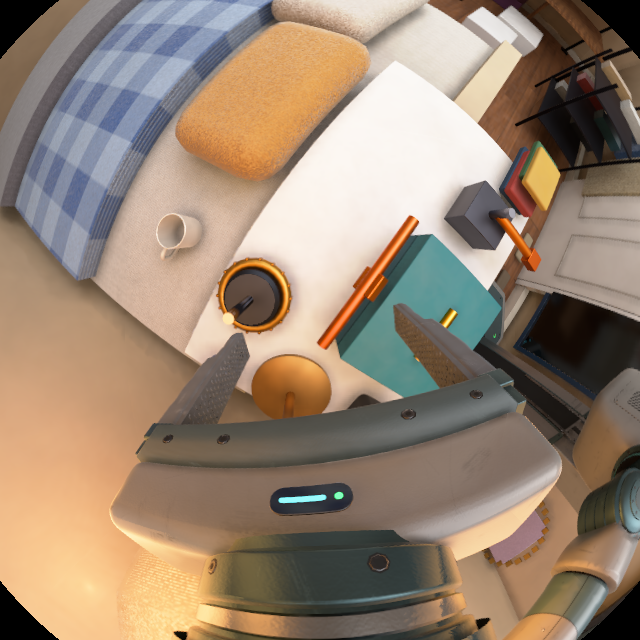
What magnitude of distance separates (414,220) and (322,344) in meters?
0.23

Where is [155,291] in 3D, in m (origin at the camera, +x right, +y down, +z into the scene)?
(-0.427, -0.074, 0.546)

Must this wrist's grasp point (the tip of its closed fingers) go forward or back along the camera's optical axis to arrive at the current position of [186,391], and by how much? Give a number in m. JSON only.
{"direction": "back", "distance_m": 0.085}

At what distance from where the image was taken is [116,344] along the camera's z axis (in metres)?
0.51

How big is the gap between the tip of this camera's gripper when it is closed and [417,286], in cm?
21.6

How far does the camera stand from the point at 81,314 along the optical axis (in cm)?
47.1

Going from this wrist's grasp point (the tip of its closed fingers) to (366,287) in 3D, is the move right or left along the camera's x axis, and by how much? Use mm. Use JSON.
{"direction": "right", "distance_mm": 67}

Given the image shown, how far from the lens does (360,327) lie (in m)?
0.38

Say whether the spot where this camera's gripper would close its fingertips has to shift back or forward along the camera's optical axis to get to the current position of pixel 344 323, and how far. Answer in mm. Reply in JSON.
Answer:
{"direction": "forward", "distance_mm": 158}

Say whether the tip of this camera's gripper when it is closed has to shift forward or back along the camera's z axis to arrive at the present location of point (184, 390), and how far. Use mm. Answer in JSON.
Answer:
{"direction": "back", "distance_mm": 84}

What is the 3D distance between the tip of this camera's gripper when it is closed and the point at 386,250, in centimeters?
19.6

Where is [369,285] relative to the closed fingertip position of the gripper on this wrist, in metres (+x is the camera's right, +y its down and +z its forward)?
(0.071, -0.059, 0.141)

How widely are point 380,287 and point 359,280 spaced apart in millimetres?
36

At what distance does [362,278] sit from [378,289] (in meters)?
0.03

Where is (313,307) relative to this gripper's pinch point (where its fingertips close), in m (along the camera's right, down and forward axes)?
(-0.012, -0.035, 0.283)

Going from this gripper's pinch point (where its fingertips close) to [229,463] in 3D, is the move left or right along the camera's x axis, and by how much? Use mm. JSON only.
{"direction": "left", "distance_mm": 25}

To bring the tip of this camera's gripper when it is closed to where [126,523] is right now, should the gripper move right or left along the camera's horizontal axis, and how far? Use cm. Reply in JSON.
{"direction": "left", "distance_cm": 5.3}

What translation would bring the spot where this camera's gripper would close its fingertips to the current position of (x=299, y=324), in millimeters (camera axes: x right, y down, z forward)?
(-41, -1, 292)

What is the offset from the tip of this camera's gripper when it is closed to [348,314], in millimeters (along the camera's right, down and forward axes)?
(42, -18, 153)

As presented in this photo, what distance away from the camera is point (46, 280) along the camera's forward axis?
41.9 centimetres
